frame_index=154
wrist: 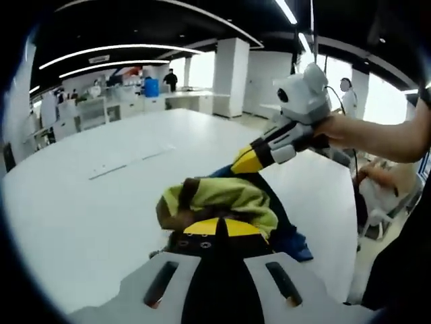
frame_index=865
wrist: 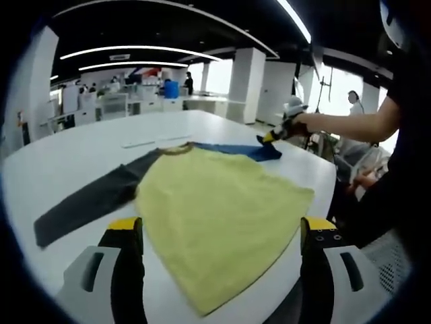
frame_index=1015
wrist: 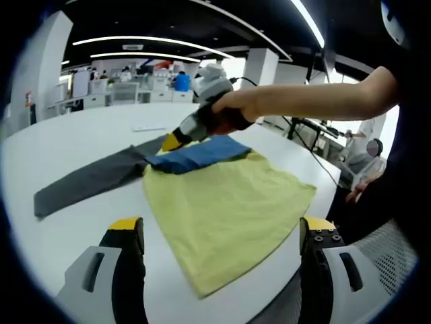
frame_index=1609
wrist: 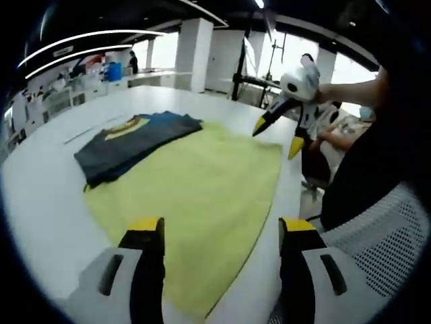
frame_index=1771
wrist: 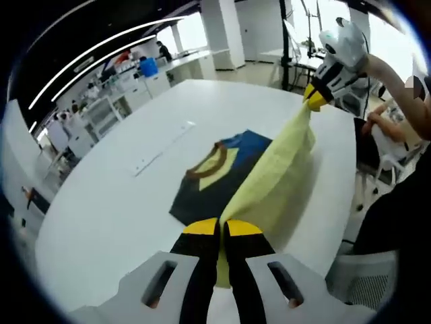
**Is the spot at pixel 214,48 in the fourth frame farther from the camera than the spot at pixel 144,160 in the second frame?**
yes

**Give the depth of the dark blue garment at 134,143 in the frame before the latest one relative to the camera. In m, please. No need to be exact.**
0.3

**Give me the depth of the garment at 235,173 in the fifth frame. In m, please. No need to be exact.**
0.3

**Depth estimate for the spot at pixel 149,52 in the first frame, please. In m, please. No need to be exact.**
4.2

